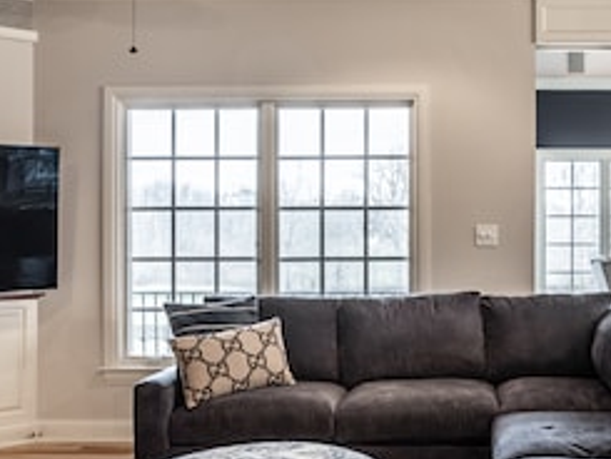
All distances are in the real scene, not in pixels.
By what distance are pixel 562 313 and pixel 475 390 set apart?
2.30 feet

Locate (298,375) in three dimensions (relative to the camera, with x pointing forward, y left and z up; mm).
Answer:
(4298, 21, -748)

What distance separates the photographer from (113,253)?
5265 mm

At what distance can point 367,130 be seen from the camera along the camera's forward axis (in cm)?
512

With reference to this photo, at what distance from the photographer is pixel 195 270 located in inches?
209

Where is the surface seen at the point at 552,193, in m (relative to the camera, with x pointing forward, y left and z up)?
(8.41, -2.60, 0.38)

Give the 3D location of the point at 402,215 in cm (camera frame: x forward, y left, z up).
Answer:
(508, -61, 8)

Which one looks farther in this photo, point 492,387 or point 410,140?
point 410,140

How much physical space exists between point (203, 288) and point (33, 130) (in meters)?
1.36

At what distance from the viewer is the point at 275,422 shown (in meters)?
3.77

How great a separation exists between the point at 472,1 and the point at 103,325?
295cm

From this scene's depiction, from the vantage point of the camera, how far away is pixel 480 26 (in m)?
4.90

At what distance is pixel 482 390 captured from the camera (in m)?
3.85

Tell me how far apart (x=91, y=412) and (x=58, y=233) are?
1092 mm

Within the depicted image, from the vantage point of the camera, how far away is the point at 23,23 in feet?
17.4

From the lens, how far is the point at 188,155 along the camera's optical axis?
5.31 meters

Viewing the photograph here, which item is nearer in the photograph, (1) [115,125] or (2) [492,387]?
(2) [492,387]

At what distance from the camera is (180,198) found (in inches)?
209

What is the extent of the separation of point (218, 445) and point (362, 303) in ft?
3.56

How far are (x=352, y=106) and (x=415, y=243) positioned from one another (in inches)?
36.4

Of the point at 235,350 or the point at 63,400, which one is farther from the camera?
the point at 63,400
